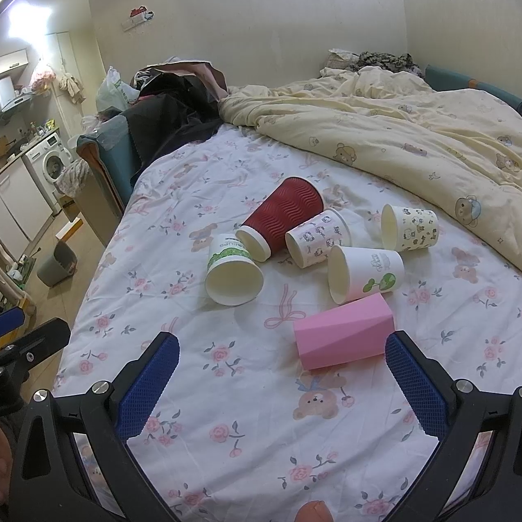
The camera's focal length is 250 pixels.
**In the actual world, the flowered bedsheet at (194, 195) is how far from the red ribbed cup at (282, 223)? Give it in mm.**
about 258mm

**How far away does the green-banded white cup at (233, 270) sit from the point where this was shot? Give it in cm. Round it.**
about 29cm

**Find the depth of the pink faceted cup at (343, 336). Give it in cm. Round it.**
about 22cm

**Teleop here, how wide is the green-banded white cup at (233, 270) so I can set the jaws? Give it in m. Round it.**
about 0.07m

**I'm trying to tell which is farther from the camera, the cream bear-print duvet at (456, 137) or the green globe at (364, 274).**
the cream bear-print duvet

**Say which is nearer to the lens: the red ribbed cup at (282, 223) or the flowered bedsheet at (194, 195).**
the red ribbed cup

